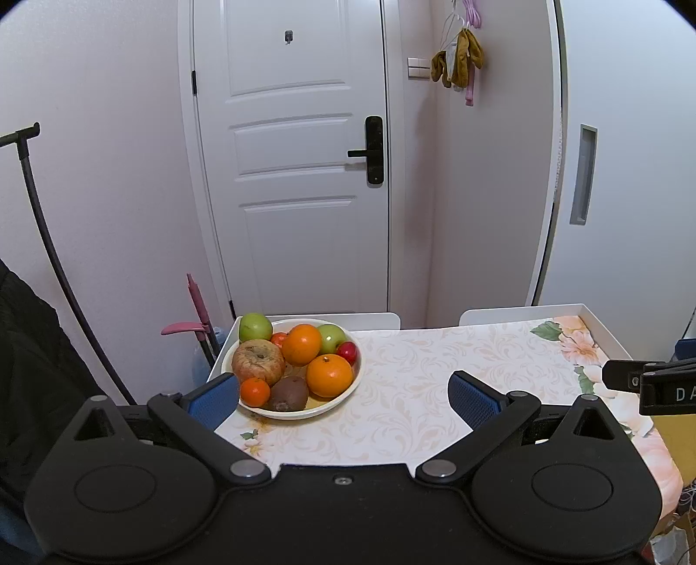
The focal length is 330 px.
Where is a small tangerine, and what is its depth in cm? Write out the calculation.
Position in the image: (255, 391)
Edges: (255, 377), (255, 407)
Size in pixels = 407 - 377 = 30 px
True size ≈ 3.5 cm
Distance = focal length * true size / size in pixels = 330 * 3.5 / 30 = 38.5 cm
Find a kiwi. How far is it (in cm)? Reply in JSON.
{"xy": [289, 393], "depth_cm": 37.3}
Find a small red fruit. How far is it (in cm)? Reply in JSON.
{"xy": [347, 351], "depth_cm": 44.0}
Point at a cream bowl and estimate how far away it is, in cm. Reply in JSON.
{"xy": [344, 391], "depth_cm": 39.7}
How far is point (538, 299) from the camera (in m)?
0.601
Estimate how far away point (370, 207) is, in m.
1.298
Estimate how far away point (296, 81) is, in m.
1.031
